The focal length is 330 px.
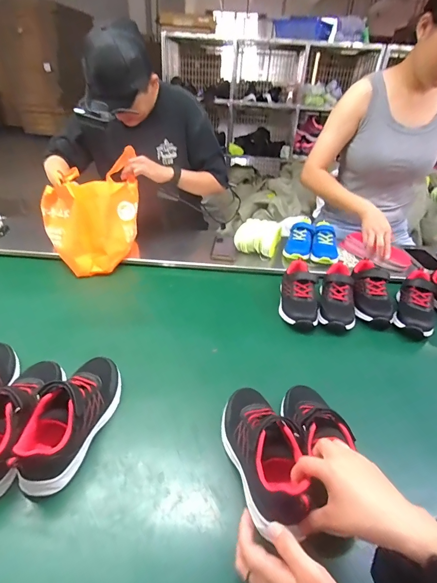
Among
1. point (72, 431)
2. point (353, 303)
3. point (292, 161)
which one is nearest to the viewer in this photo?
point (72, 431)

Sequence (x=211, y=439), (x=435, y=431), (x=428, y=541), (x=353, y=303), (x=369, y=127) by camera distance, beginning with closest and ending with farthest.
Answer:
1. (x=428, y=541)
2. (x=211, y=439)
3. (x=435, y=431)
4. (x=353, y=303)
5. (x=369, y=127)

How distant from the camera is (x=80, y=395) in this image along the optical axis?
0.482m

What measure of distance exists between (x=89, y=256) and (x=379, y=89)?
0.903 meters

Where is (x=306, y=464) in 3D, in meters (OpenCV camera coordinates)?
(0.104, 0.205, 0.390)

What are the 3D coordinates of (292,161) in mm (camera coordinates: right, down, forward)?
(557, -974, 2466)

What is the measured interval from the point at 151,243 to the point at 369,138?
0.742 m

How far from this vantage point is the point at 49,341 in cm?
66.4

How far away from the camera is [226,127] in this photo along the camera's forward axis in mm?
2633

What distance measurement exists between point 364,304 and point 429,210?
4.484ft

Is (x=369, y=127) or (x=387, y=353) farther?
(x=369, y=127)

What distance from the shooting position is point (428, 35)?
777 mm

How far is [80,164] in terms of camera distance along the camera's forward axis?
105.2 centimetres

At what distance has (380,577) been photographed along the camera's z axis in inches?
12.93

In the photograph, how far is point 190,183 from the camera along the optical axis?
100.5 cm

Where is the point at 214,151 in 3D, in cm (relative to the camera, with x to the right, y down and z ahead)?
(-1.3, -44.4, 103.7)

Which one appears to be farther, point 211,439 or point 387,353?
point 387,353

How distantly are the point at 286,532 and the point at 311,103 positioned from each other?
2716 millimetres

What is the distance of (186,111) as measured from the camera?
0.963 m

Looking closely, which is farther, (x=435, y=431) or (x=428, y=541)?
(x=435, y=431)

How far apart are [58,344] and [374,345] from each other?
67.3 centimetres

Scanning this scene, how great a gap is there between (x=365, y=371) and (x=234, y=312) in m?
0.316

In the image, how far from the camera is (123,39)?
76.4cm
